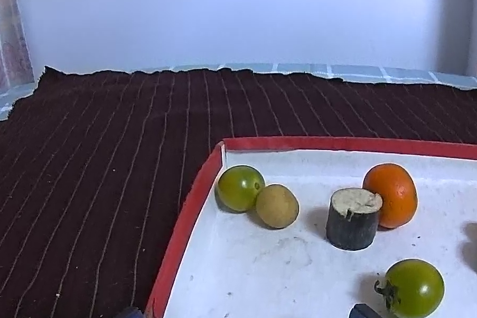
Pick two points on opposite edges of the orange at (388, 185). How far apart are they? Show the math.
Physical span ~ 4.3 cm
Endpoints: (379, 164), (405, 223)
Apparent span = sqrt((405 - 379)**2 + (223 - 164)**2) = 64 px
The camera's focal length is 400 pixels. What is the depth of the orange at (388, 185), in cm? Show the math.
Depth = focal length * physical span / apparent span = 400 * 4.3 / 64 = 26.9 cm
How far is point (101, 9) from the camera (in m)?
0.88
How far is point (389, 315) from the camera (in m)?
0.20
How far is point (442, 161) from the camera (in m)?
0.30
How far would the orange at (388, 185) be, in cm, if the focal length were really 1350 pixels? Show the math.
Depth = focal length * physical span / apparent span = 1350 * 4.3 / 64 = 90.7 cm
